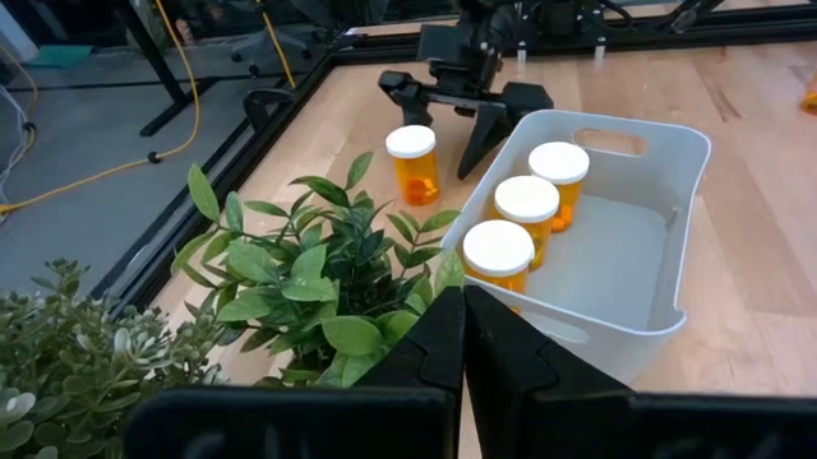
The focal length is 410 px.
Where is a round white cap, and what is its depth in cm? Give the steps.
Location: (412, 139)
Endpoints: (386, 142), (434, 142)
Size in the image = 434 − 386 = 48 px
Physical size ≈ 4.3 cm
Depth = focal length × physical size / size in the image = 410 × 4.3 / 48 = 36.7 cm
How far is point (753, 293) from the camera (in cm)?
27.5
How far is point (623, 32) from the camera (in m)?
0.54
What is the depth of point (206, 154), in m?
1.84
